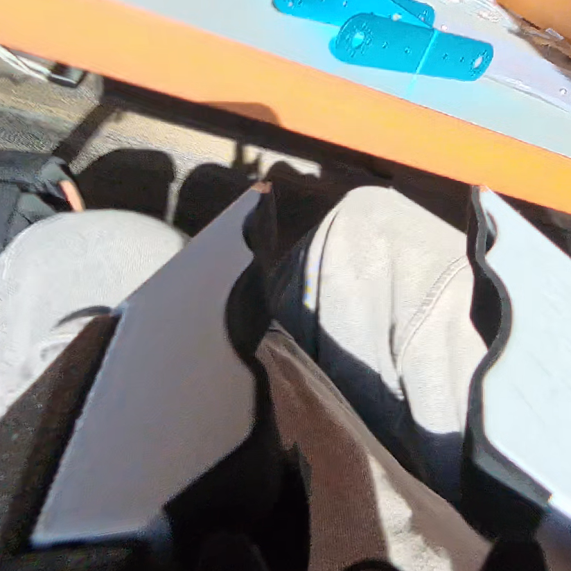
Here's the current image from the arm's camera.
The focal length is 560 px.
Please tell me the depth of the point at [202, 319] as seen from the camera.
Close to 3.7 inches.

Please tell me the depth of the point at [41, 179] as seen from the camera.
Close to 13.8 inches.

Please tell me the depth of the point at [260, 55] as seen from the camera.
Close to 9.2 inches.

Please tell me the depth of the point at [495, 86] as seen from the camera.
Close to 13.2 inches.

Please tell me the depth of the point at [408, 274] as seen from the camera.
Close to 12.8 inches.

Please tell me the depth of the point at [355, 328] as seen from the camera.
Close to 13.1 inches.

